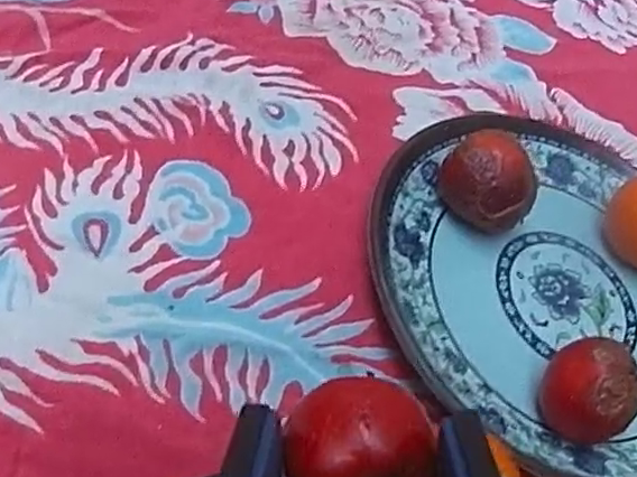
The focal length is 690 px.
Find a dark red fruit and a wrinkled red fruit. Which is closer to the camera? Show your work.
Dark red fruit: at (483, 176), depth ≈ 20.9 cm
Wrinkled red fruit: at (359, 448), depth ≈ 11.7 cm
Compare the depths: 11.7 < 20.9
Answer: wrinkled red fruit
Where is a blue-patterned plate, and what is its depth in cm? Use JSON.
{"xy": [478, 312], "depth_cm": 20.7}
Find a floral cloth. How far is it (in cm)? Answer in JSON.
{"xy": [10, 241], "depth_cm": 17.4}
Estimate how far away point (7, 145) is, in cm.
19.4
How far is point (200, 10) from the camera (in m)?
0.262
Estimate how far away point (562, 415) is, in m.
0.176
